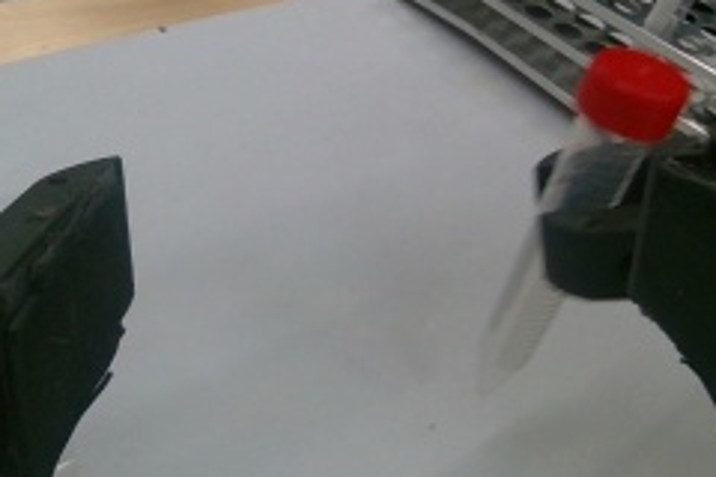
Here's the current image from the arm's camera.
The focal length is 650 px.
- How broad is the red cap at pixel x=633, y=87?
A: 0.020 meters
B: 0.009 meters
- A
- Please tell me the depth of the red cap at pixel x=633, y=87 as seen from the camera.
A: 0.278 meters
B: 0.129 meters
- B
